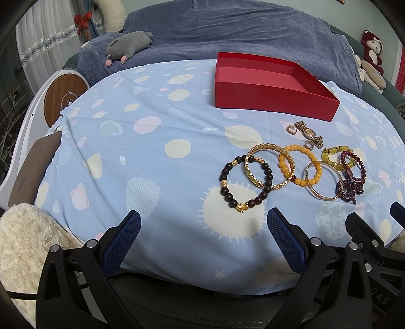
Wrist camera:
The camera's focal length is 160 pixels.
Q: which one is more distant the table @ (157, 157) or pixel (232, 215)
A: the table @ (157, 157)
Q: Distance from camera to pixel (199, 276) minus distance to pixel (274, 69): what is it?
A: -0.256 meters
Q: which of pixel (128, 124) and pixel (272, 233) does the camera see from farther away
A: pixel (128, 124)
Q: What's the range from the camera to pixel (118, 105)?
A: 0.289 meters
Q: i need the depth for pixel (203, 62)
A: 0.439 meters
